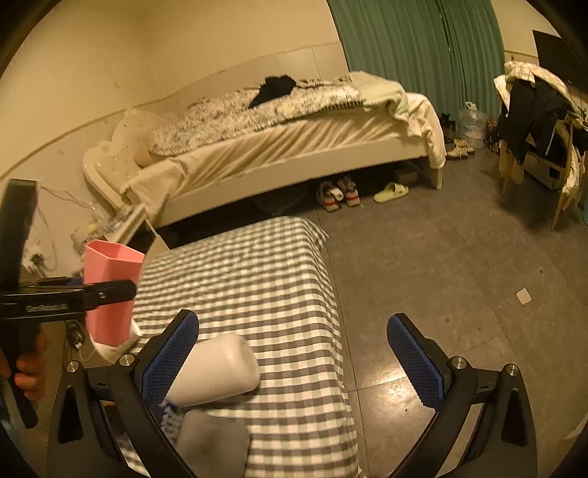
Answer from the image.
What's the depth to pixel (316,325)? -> I'd estimate 267 mm.
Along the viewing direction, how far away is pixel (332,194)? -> The camera is 1293 mm from pixel (332,194).
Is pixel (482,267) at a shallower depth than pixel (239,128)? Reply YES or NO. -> YES.
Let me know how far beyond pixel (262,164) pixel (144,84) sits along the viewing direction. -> It's 418 mm deeper.
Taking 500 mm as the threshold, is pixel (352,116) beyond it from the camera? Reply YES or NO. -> YES.
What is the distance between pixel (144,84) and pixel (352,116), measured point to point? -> Best guess: 2206 mm.
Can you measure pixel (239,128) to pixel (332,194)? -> 651 mm
